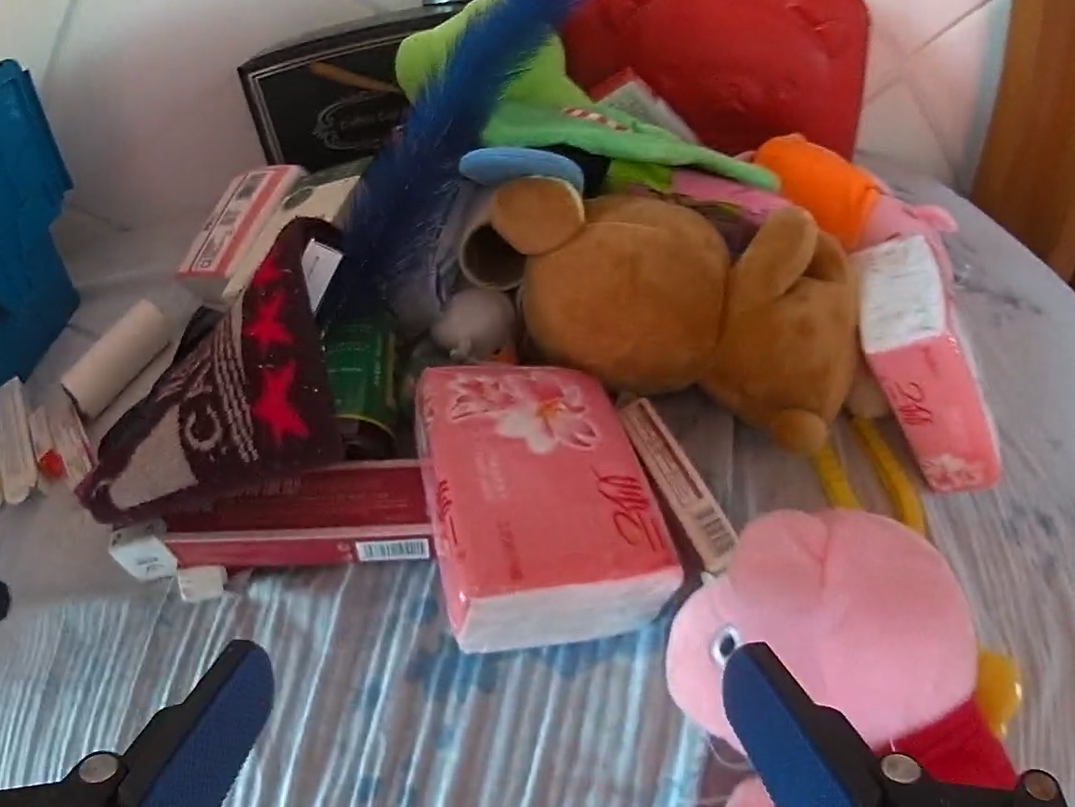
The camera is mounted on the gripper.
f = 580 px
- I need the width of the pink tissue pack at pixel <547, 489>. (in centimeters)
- About 8.8cm
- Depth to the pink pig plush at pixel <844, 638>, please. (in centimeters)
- About 14.2cm
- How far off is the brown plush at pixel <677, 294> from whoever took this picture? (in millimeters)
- About 233mm
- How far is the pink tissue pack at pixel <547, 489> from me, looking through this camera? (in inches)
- About 8.4in
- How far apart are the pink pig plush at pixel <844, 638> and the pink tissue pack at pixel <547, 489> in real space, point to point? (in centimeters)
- About 11.8cm
